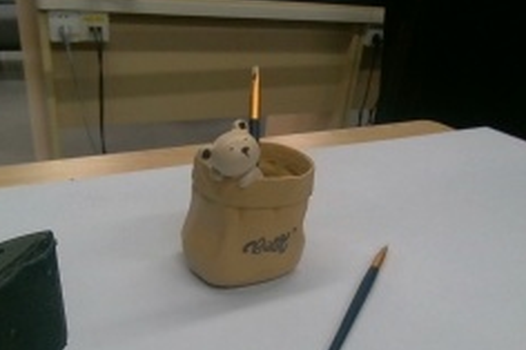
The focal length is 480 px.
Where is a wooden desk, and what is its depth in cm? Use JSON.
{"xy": [203, 52], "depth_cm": 164.8}
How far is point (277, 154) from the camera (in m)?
0.340
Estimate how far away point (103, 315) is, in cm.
28.3
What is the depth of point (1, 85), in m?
3.232
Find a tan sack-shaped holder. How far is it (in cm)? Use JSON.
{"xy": [246, 228], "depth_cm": 29.3}
